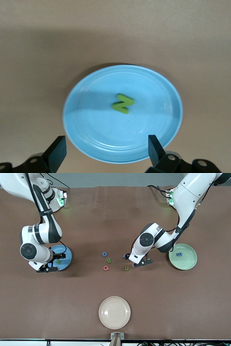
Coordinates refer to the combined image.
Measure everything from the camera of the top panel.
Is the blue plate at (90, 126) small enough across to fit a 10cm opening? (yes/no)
no
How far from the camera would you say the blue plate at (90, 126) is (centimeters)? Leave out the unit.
25.8
